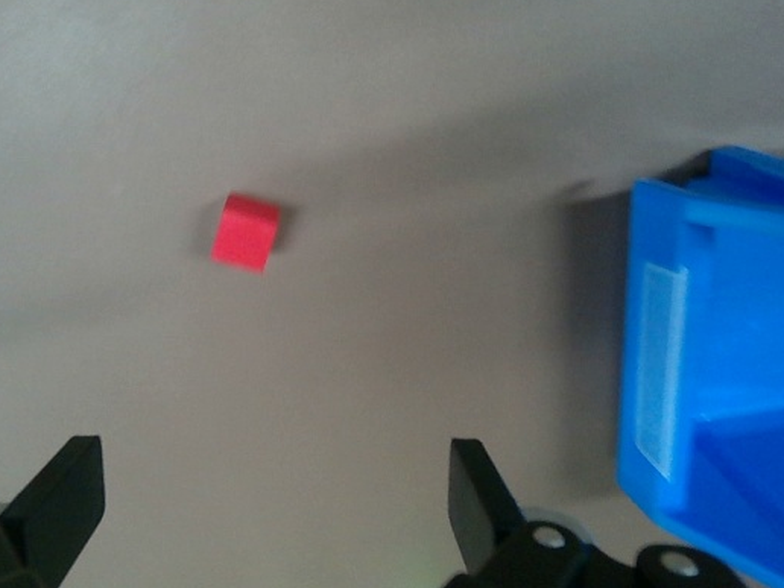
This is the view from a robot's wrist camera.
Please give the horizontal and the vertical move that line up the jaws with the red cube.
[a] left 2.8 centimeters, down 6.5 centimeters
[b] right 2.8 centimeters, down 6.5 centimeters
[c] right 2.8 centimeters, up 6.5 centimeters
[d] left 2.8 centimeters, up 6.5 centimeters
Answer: d
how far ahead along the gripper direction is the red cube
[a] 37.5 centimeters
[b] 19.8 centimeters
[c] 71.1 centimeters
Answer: b
